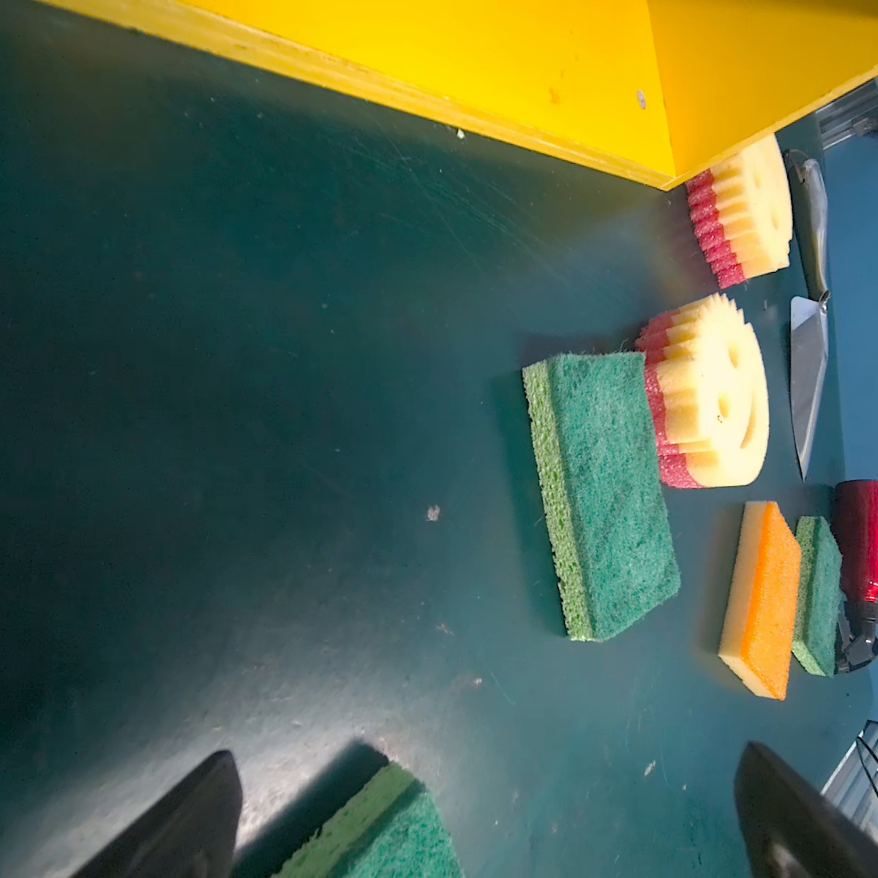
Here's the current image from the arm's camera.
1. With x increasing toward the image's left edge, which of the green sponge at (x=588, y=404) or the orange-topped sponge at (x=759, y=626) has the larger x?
The green sponge
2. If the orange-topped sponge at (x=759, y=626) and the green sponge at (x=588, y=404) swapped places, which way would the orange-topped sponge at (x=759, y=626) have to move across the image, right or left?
Left
